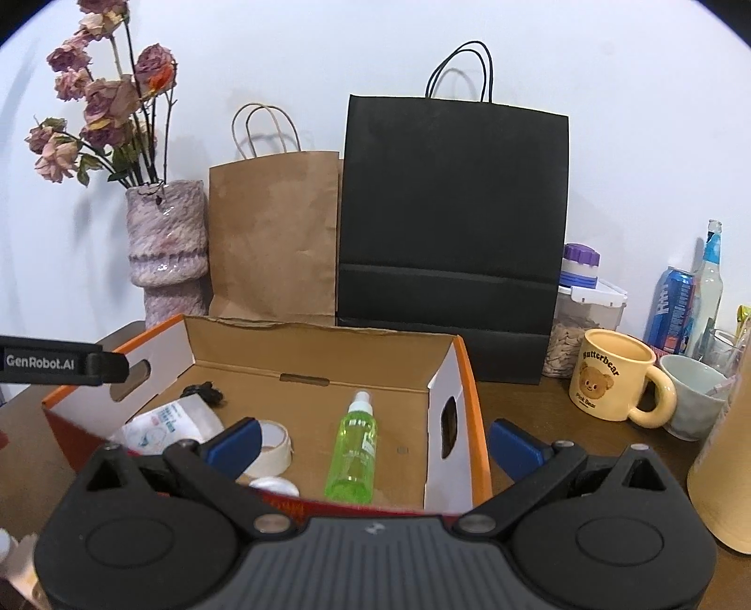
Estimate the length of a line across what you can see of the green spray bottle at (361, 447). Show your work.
Actual span ≈ 3.1 cm
Opposite edges: (334, 445), (376, 449)
Span in the image = √((376 - 334)² + (449 - 445)²) = 42 px
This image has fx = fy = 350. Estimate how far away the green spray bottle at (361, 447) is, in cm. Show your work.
Depth = focal length × actual span / span in the image = 350 × 3.1 / 42 = 25.8 cm
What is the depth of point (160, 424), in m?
0.22
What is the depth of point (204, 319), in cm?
38.0
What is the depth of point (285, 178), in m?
0.41
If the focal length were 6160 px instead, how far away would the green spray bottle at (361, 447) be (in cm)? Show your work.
Depth = focal length × actual span / span in the image = 6160 × 3.1 / 42 = 454.7 cm
